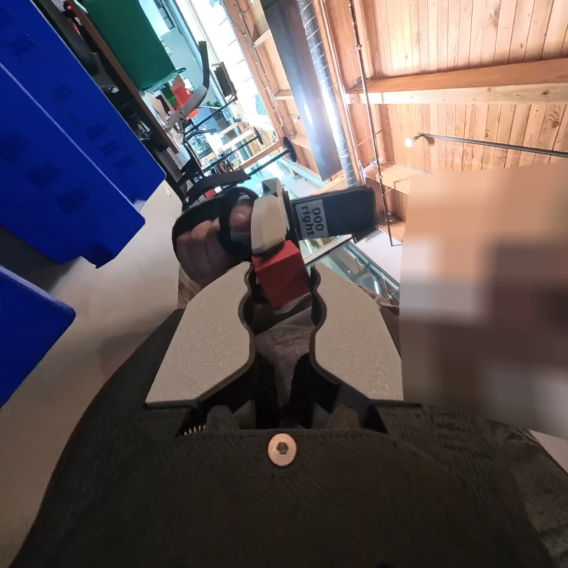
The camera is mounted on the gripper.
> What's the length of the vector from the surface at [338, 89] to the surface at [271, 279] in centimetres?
~451 cm
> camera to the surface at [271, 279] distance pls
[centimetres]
~13 cm
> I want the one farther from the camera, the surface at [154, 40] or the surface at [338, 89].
The surface at [338, 89]
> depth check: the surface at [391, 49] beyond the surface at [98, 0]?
Yes
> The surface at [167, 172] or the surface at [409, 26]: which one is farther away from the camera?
The surface at [409, 26]
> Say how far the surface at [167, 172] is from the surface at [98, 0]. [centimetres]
~84 cm
